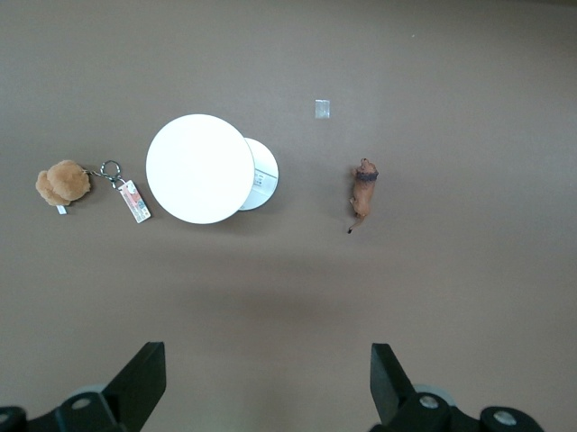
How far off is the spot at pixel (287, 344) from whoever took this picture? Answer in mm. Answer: It's about 637 millimetres away.
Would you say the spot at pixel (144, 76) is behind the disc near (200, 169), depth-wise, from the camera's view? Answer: yes
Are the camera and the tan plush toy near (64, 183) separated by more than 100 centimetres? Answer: no
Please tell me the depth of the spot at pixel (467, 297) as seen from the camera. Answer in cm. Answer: The spot at pixel (467, 297) sits about 64.0 centimetres away.
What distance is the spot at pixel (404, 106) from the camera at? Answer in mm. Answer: 589 millimetres from the camera.
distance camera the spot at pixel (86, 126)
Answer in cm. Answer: Its depth is about 57.1 centimetres.
